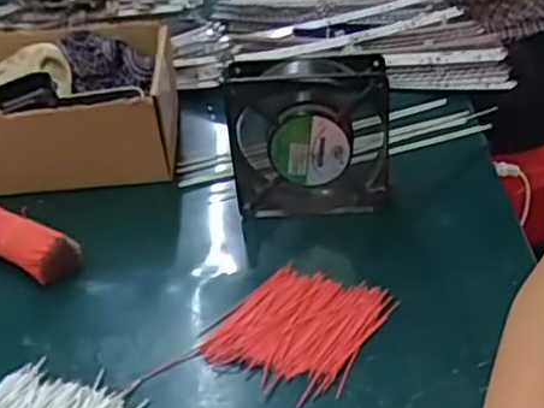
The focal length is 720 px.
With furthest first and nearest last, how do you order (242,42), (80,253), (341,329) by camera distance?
(242,42)
(80,253)
(341,329)

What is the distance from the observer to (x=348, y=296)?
0.485 meters

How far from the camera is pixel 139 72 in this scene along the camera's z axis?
0.676 metres

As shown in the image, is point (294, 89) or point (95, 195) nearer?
point (294, 89)

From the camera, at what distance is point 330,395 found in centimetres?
42.1

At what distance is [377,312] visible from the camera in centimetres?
47.4

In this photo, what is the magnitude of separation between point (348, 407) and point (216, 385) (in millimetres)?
81

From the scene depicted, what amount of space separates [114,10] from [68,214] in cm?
36.7

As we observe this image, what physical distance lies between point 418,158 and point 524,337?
302 millimetres

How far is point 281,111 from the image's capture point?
0.546 meters

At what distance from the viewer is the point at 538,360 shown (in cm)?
35.7

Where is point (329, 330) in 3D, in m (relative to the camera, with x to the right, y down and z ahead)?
(0.037, 0.081, 0.461)

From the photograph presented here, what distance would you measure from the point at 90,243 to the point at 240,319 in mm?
143

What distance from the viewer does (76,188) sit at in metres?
0.638

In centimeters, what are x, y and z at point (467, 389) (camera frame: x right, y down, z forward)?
(11.4, 10.8, 41.4)

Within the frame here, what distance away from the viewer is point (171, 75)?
76.1cm

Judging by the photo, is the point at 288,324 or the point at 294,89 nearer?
the point at 288,324

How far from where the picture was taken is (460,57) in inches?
30.04

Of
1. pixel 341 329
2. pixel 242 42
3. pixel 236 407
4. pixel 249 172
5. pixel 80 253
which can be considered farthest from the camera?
pixel 242 42

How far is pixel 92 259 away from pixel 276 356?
17.2 centimetres

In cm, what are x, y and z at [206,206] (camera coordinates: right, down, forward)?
(-5.4, 0.2, 60.4)

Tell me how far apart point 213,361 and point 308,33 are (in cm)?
53.1

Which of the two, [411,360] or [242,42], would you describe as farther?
[242,42]
